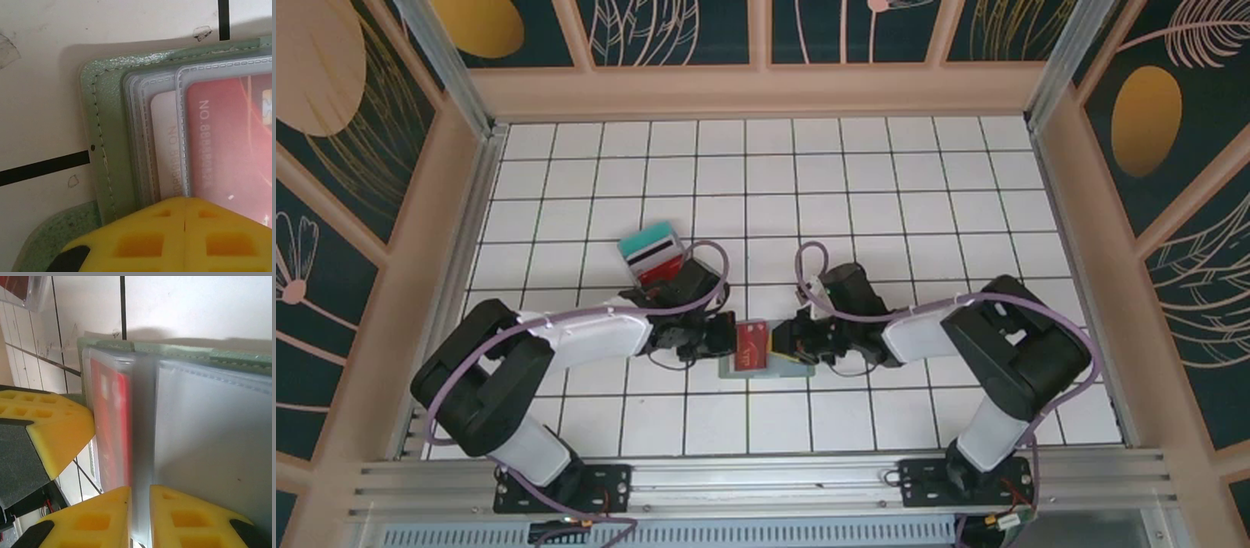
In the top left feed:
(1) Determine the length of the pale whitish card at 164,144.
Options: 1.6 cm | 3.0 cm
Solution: 3.0 cm
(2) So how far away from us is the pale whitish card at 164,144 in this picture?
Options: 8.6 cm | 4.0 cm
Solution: 8.6 cm
